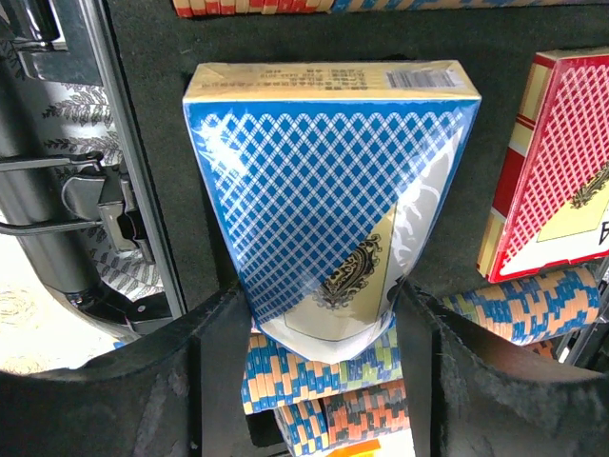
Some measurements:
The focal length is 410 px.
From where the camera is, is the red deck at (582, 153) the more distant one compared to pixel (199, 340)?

Yes

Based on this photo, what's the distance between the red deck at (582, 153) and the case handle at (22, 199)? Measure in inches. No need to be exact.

Around 8 inches

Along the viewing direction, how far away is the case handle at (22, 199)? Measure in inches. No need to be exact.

Around 6 inches

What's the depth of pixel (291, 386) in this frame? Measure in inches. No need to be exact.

Around 6 inches

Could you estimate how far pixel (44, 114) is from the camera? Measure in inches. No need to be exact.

Around 6 inches

